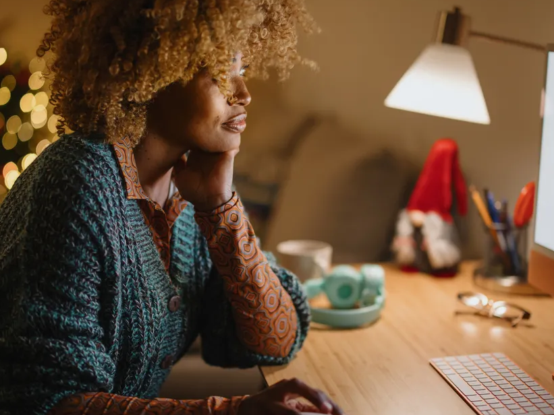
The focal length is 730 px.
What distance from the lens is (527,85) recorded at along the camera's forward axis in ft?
6.62

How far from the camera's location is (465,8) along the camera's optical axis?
1986mm

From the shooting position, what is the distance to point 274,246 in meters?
2.06

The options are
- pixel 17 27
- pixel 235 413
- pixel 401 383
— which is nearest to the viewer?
pixel 235 413

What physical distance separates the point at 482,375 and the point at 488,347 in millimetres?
158

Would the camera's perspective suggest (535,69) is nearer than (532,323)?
No

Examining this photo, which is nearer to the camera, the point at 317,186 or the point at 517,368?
the point at 517,368

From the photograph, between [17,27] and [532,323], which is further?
[17,27]

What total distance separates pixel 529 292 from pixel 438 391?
0.58 m

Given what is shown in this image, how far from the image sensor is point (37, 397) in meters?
0.94

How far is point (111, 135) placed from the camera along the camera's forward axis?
111 centimetres

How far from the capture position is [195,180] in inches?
49.8

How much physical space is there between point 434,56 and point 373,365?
0.72 meters

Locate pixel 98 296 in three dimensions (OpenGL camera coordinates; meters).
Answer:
(-0.25, -0.13, -1.04)

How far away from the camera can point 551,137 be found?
4.23 feet

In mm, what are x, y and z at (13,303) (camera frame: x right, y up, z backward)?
(-351, -128, -968)

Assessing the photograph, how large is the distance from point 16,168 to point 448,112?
1.58 metres

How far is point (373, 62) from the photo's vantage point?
1975 millimetres

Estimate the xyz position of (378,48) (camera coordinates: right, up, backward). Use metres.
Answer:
(0.27, 0.43, -1.97)

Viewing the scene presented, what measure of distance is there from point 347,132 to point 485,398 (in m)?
1.02

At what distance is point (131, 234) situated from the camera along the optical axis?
112 centimetres

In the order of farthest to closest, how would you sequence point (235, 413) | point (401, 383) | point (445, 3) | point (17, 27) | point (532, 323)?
point (17, 27) > point (445, 3) > point (532, 323) > point (401, 383) > point (235, 413)

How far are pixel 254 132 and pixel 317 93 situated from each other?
20 cm
